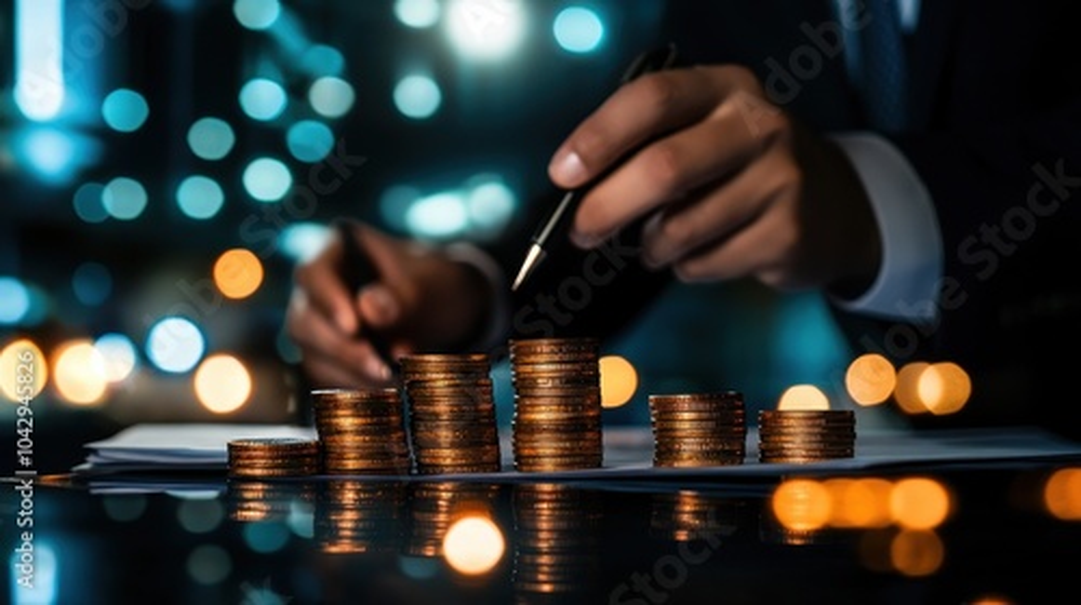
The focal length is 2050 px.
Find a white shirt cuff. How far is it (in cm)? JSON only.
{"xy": [898, 234], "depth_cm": 88.5}
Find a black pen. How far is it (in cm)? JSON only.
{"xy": [576, 195], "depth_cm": 77.6}
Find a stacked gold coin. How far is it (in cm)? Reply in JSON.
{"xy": [556, 405], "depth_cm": 64.9}
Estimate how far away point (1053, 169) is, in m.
0.884
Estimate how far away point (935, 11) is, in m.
0.979
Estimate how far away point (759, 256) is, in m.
0.837
